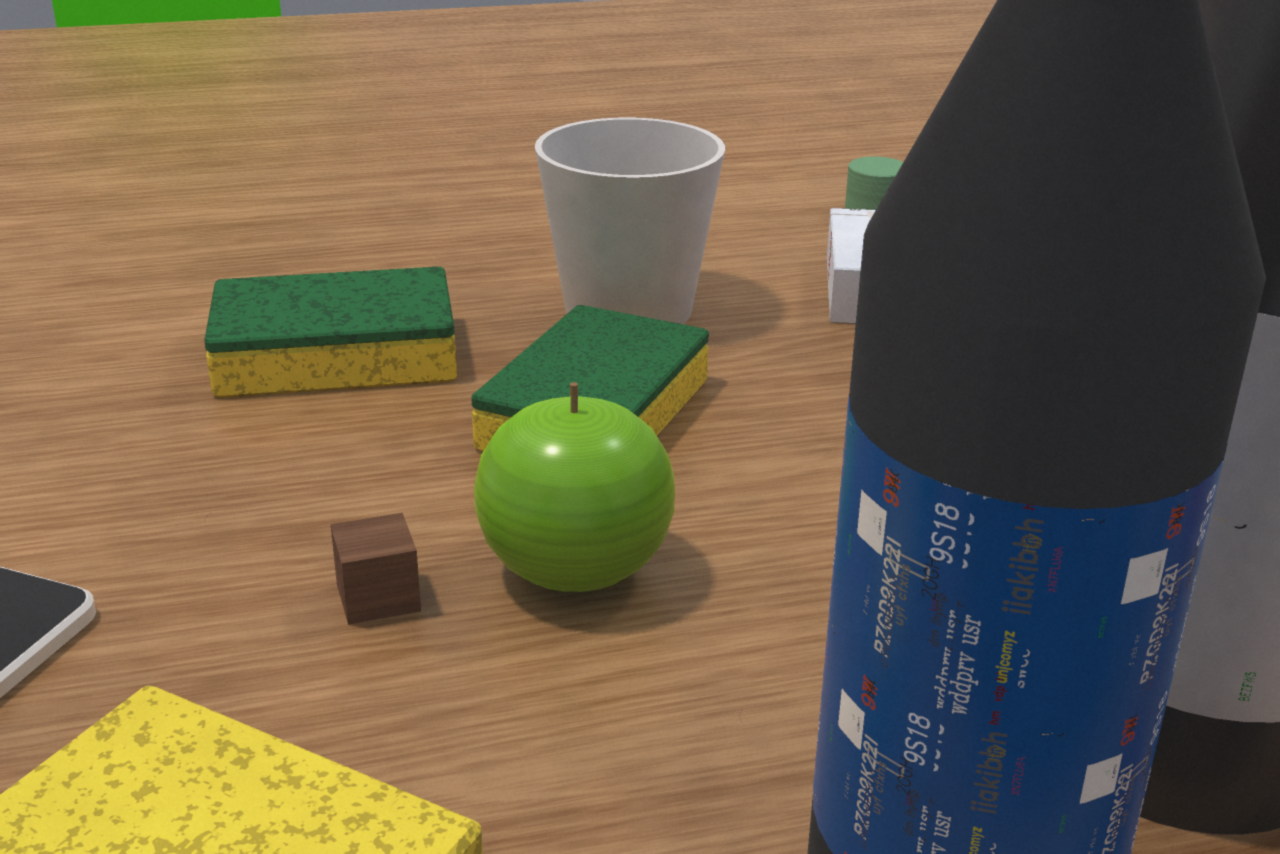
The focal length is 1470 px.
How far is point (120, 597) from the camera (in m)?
0.498
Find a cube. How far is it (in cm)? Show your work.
Location: (376, 568)
Edges: (368, 518), (385, 617)
Span in pixels = √((385 - 368)² + (617 - 518)²) = 100 px
True span ≈ 3.4 cm
Distance = focal length · true span / span in pixels = 1470 · 3.4 / 100 = 50.0 cm
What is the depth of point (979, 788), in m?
0.306
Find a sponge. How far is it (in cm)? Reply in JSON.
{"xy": [601, 367], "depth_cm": 59.9}
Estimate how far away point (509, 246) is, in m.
0.781
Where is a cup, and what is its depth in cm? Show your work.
Location: (630, 218)
Edges: (547, 210), (709, 224)
Span in pixels = √((709 - 547)² + (224 - 210)²) = 163 px
True span ≈ 7.4 cm
Distance = focal length · true span / span in pixels = 1470 · 7.4 / 163 = 66.7 cm
